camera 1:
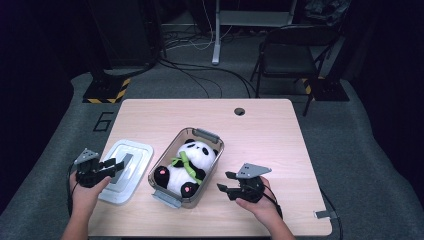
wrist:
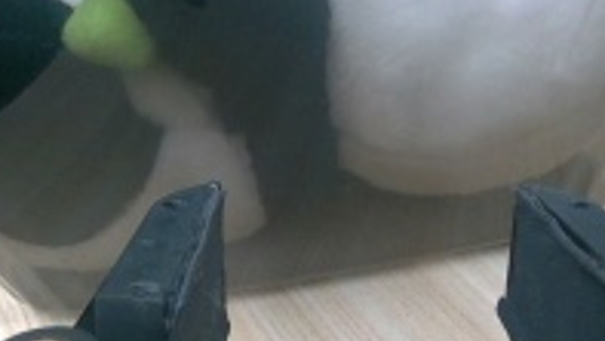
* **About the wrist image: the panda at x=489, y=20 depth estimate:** 13.5 centimetres
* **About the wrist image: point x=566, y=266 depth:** 8.2 centimetres
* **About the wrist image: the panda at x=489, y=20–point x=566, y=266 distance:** 6.8 centimetres
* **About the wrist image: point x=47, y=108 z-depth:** 13.5 centimetres
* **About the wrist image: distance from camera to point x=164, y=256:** 8.0 centimetres
